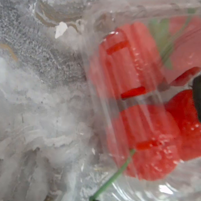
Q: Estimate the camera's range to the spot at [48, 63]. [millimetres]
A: The depth is 121 millimetres.
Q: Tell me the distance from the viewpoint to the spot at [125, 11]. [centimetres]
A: Looks like 15.8 centimetres.
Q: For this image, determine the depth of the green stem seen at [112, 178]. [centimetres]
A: It's roughly 12.8 centimetres from the lens.
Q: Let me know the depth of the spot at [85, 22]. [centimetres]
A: About 14.0 centimetres from the camera.
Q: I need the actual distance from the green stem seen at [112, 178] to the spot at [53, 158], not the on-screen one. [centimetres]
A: I get 3.9 centimetres.
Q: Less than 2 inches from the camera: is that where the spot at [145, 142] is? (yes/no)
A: no
